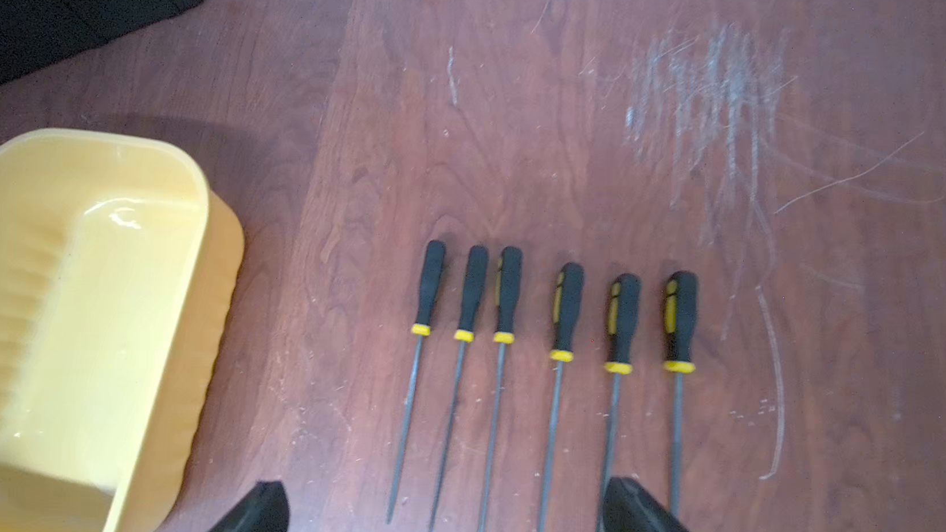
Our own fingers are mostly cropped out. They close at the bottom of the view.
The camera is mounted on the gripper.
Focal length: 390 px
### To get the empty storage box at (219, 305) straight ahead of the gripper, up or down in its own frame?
down

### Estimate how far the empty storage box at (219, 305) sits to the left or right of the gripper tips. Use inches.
5.9 to the left

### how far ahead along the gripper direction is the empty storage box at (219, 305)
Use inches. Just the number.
6.1

